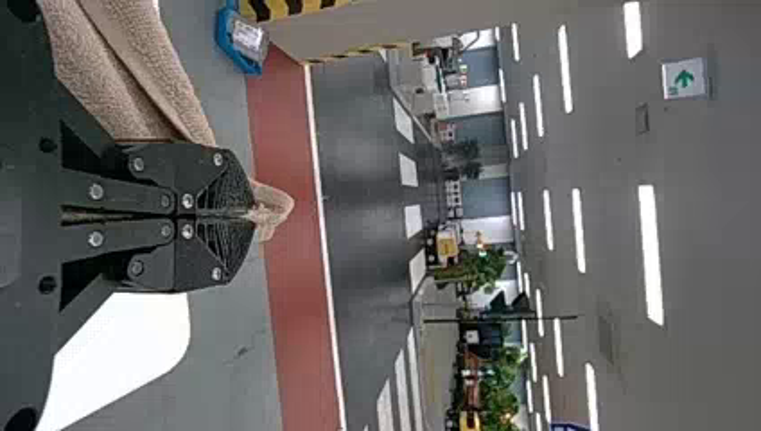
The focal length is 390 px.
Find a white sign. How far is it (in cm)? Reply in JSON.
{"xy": [686, 79], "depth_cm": 243.7}
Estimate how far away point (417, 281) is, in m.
7.17
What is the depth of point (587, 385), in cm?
597.3
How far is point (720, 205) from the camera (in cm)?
246.9
